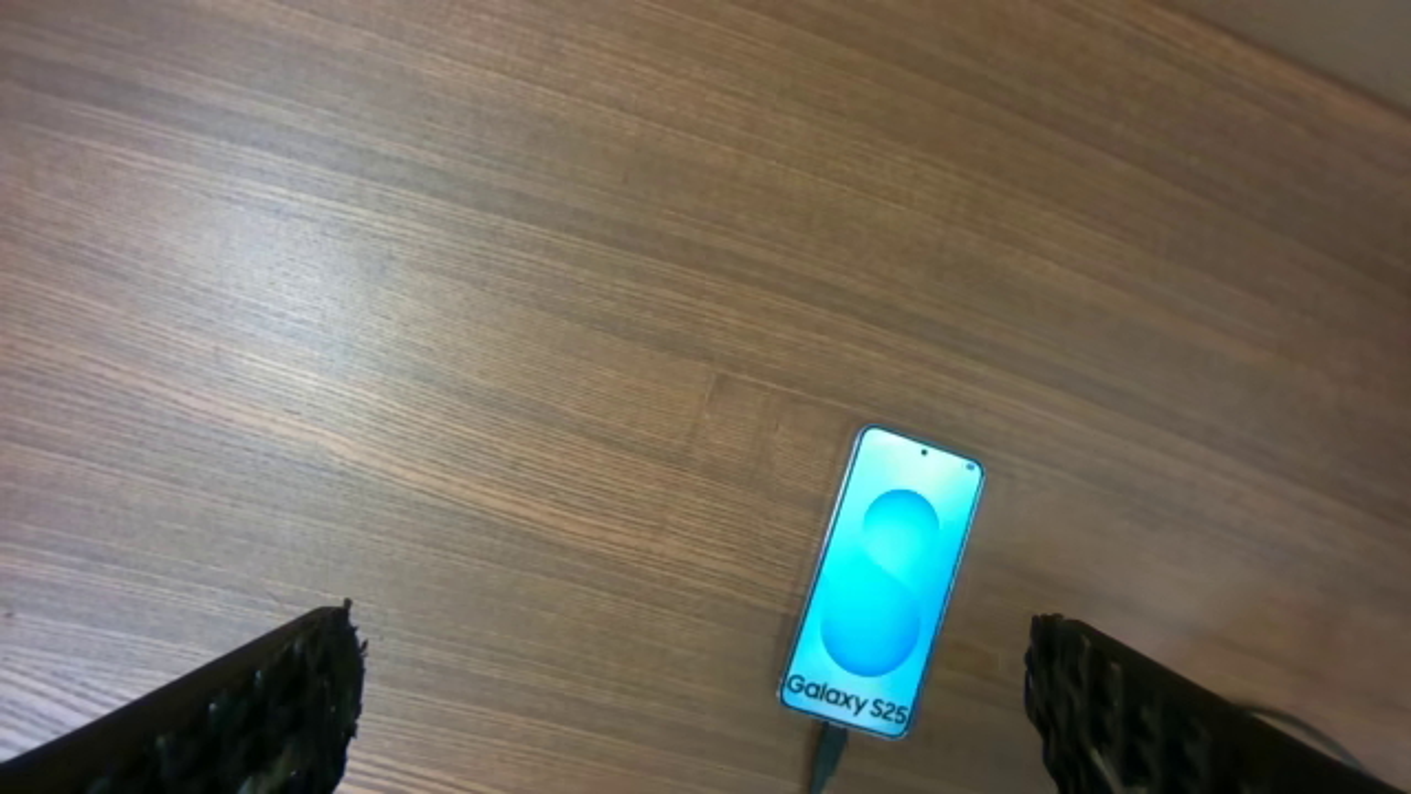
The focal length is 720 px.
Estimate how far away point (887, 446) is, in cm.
36.2
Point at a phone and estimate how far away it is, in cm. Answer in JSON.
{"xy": [909, 495], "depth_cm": 36.2}
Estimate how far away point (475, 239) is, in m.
0.347
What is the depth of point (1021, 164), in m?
0.391
